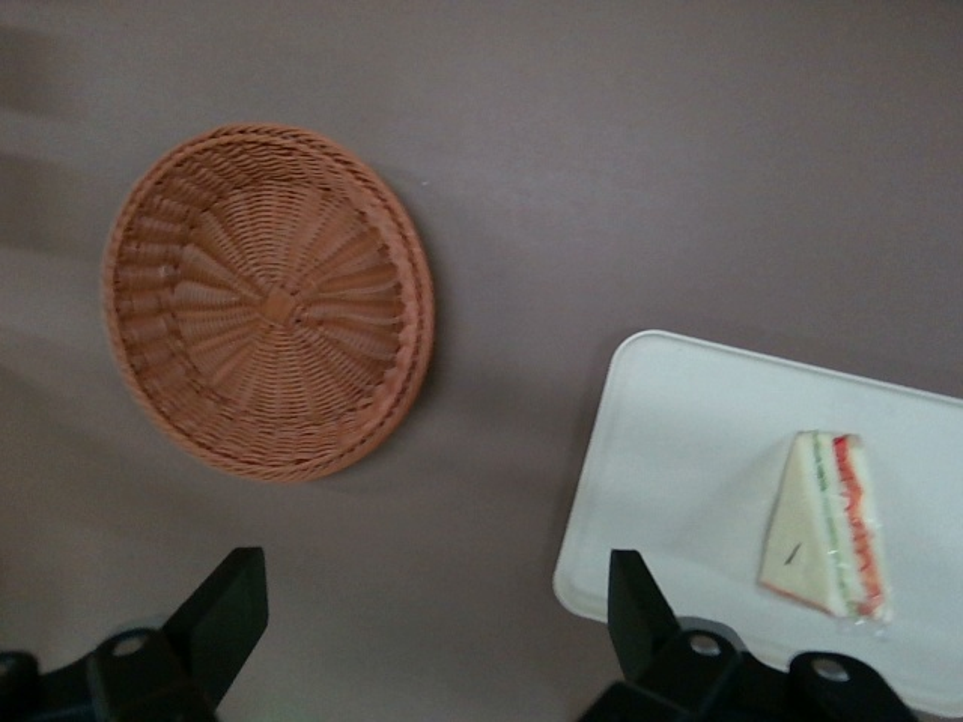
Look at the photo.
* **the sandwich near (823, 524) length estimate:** 13.9 cm
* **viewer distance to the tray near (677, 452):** 49.8 cm
